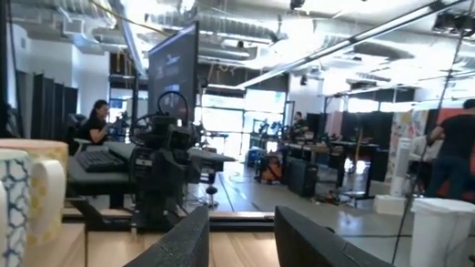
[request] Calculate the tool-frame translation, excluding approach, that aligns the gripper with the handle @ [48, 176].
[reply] 0.167m to the left; 0.048m down
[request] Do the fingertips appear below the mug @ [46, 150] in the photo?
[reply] yes
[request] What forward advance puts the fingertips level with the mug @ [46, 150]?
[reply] roughly 0.185m
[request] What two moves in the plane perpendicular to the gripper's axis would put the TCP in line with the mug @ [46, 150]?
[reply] 0.181m to the left; 0.032m down
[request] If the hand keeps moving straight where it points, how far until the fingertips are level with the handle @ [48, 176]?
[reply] roughly 0.157m
